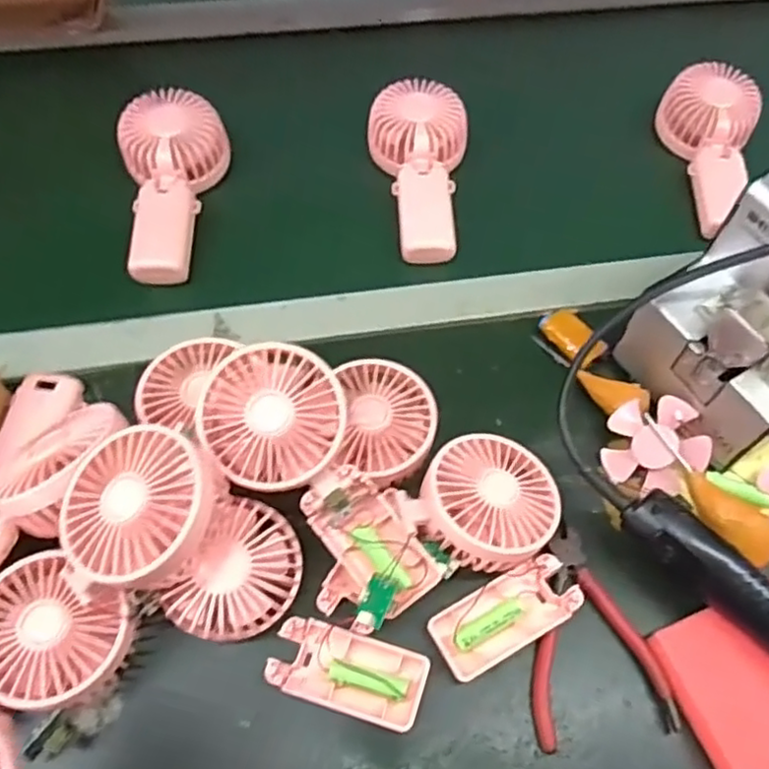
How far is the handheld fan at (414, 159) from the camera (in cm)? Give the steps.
Opposite edges: (416, 79), (416, 265)
True span across the line of sight ≈ 16.4 cm
Apparent span = 265 − 79 = 186 px
Focal length ≈ 650 px
Depth = focal length × true span / apparent span = 650 × 16.4 / 186 = 57.3 cm
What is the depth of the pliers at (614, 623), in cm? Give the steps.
Opposite edges: (563, 525), (677, 732)
True span across the line of sight ≈ 15.6 cm
Apparent span = √((677 − 563)² + (732 − 525)²) = 236 px
Depth = focal length × true span / apparent span = 650 × 15.6 / 236 = 43.0 cm
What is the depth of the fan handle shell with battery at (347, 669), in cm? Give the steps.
Opposite edges: (268, 659), (418, 711)
True span across the line of sight ≈ 9.9 cm
Apparent span = √((418 − 268)² + (711 − 659)²) = 159 px
Depth = focal length × true span / apparent span = 650 × 9.9 / 159 = 40.5 cm
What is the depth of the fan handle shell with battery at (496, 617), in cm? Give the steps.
Opposite edges: (446, 665), (577, 585)
True span across the line of sight ≈ 10.1 cm
Apparent span = √((577 − 446)² + (665 − 585)²) = 153 px
Depth = focal length × true span / apparent span = 650 × 10.1 / 153 = 42.9 cm
